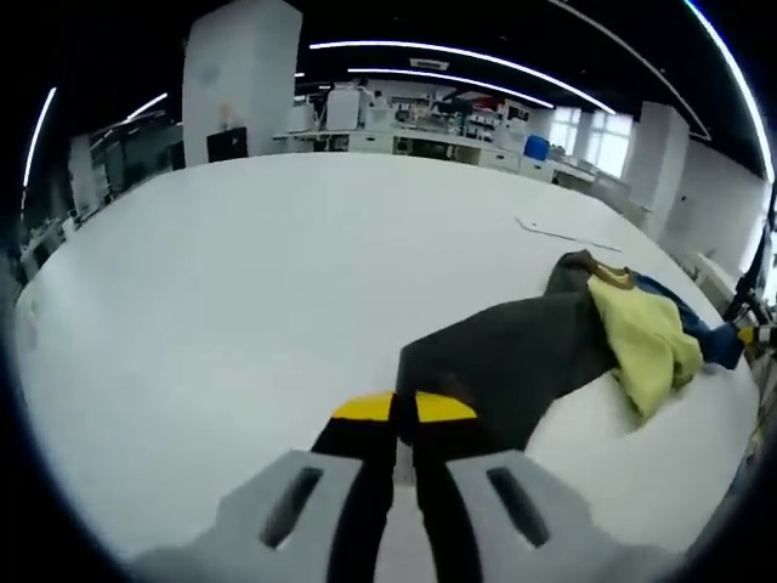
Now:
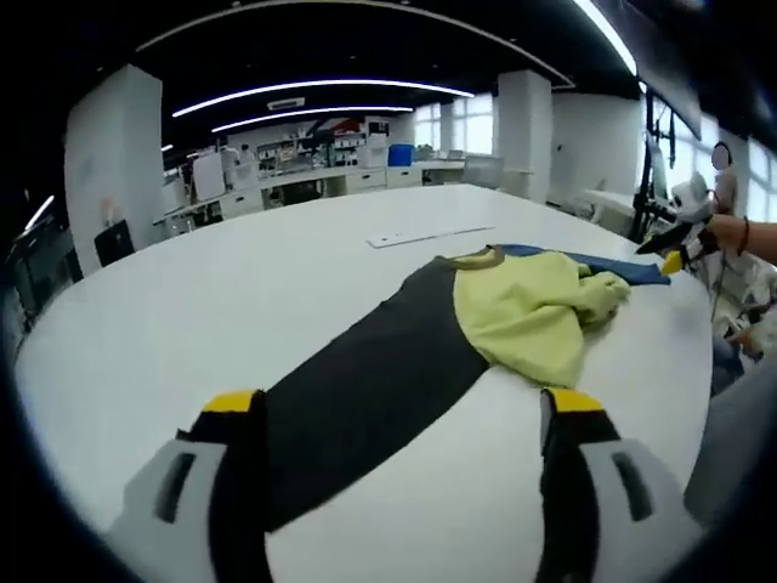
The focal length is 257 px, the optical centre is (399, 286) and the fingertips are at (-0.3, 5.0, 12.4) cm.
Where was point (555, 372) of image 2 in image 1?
[645, 395]
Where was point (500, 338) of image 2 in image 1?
[623, 353]
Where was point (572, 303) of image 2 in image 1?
[674, 347]
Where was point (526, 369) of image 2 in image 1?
[628, 386]
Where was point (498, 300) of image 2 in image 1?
[624, 320]
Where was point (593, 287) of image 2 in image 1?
[689, 342]
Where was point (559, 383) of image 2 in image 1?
[642, 408]
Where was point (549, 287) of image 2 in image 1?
[661, 327]
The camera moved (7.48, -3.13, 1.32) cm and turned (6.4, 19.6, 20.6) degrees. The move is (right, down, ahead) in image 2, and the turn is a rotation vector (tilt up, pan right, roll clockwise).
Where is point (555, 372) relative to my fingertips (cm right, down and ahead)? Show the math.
Match in image 1: (645, 395)
Lens distortion: too large to triangulate
Depth ≈ 18.4 cm
Right of the camera ≈ 13.5 cm
Down from the camera ≈ 7.4 cm
Offset = (right, down, depth) − fingertips = (13.5, 7.4, 18.4) − (-0.3, 5.0, 12.4) = (13.8, 2.4, 6.0) cm
Would the fingertips close on that exact spot? no
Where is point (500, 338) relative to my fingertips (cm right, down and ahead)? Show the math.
Match in image 1: (623, 353)
Lens distortion: too large to triangulate
Depth ≈ 23.6 cm
Right of the camera ≈ 10.0 cm
Down from the camera ≈ 5.1 cm
Offset = (right, down, depth) − fingertips = (10.0, 5.1, 23.6) − (-0.3, 5.0, 12.4) = (10.3, 0.1, 11.2) cm
Would the fingertips close on that exact spot? no
